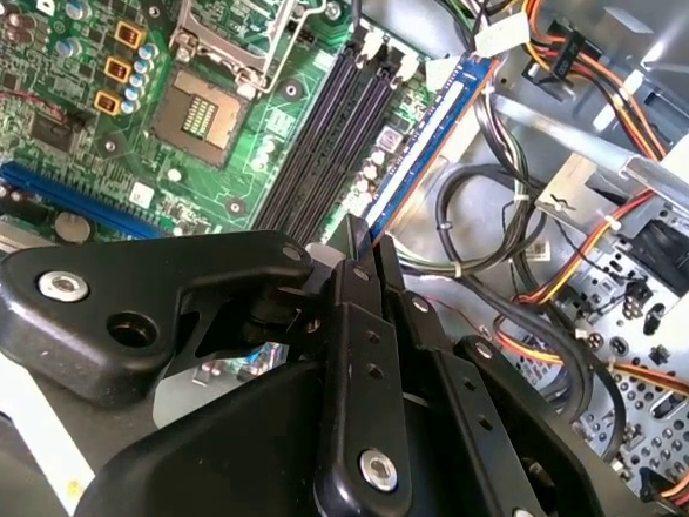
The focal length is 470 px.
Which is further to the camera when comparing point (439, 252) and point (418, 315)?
point (439, 252)

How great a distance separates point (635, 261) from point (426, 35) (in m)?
0.18

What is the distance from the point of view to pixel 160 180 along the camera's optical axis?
0.27 metres

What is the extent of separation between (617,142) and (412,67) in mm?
131

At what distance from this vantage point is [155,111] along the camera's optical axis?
24.7 centimetres

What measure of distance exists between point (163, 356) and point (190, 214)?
0.22 metres

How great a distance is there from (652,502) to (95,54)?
333 millimetres

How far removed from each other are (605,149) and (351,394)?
11.8cm

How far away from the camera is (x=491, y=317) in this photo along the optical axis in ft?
1.08

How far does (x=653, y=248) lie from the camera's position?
0.25 m

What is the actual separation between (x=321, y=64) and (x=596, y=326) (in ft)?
0.75

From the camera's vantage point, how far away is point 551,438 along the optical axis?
91 millimetres

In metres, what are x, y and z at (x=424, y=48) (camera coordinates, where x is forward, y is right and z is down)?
(0.246, 0.042, -0.111)

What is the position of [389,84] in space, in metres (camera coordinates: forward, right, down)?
(0.241, 0.023, -0.090)

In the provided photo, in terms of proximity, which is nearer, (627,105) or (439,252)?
(627,105)

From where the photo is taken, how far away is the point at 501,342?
29.1 centimetres

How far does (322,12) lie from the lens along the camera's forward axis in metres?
0.23

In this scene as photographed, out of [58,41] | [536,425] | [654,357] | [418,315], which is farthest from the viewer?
[654,357]

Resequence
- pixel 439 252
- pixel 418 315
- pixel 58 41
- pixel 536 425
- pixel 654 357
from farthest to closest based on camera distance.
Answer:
pixel 439 252 > pixel 654 357 > pixel 58 41 > pixel 418 315 > pixel 536 425

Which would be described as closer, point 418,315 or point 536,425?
point 536,425

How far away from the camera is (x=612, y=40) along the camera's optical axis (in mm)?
217

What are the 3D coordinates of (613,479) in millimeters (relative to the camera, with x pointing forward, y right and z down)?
(86, 51, 42)

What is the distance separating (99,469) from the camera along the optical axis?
0.06 meters
